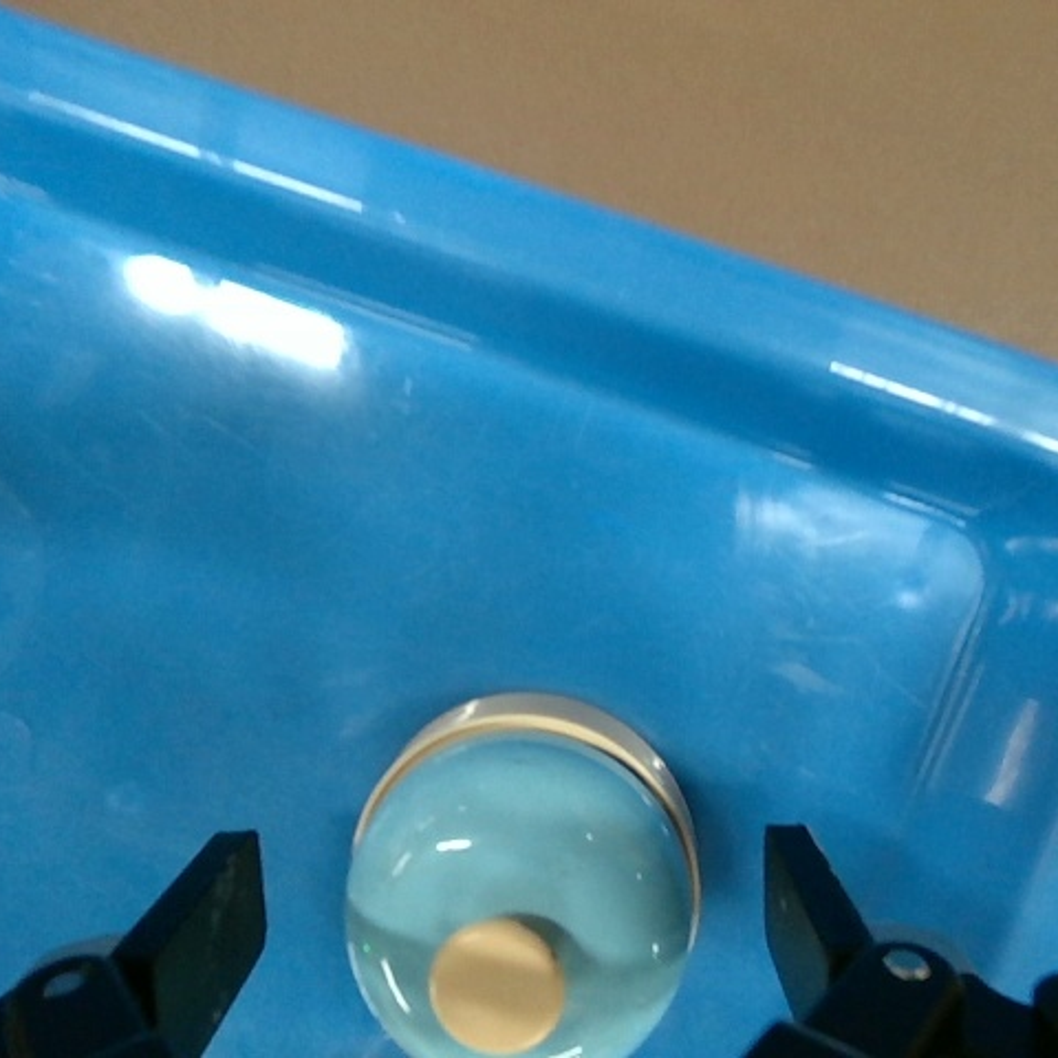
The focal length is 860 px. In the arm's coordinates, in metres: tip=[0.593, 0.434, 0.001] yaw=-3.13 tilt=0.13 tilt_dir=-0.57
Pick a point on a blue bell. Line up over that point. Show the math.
Blue bell: at (523, 871)
Going straight down, the gripper lands at: (513, 842)
Error right in the picture ≈ 0.007 m
Error up in the picture ≈ 0.010 m (as if seen from straight overhead; perspective puts the point's pixel below the landing spot)
Picture right, in the arm's axes = (cos(yaw), sin(yaw)) = (cos(-3.13), sin(-3.13)) = (-1.000, -0.012)
Picture up, in the arm's axes = (-sin(yaw), cos(yaw)) = (0.012, -1.000)
Move = error right * picture right + error up * picture up = 0.007 * (-1.000, -0.012) + 0.010 * (0.012, -1.000) = (-0.007, -0.010) m
Goal = tip + move = (0.593, 0.434) + (-0.007, -0.010) = (0.586, 0.424) m
Length of the move = sqrt((-0.007)^2 + (-0.010)^2) = 0.012 m
Lined up already (within 0.02 m)? 0.012 < 0.02, so yes
